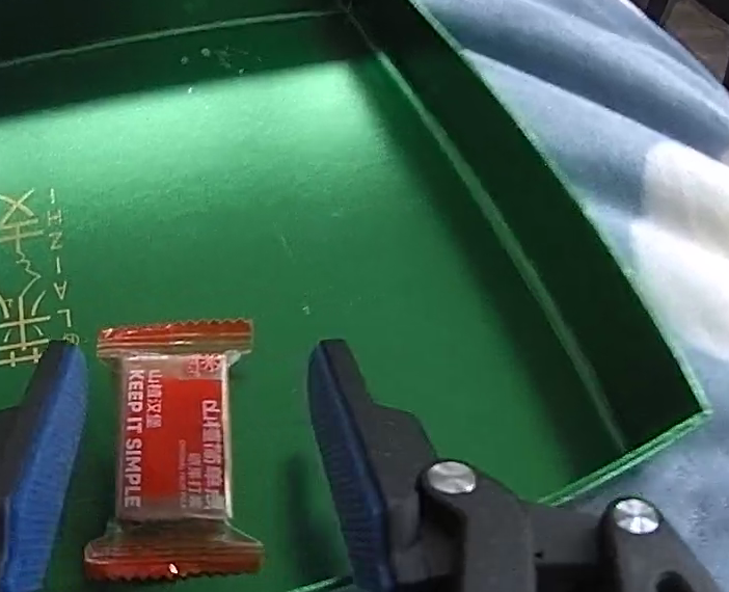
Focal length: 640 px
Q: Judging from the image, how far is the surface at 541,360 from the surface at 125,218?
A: Approximately 127 millimetres.
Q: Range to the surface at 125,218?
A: Approximately 178 millimetres.
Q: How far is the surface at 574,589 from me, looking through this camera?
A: Approximately 82 millimetres.
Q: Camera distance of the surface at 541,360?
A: Approximately 173 millimetres.
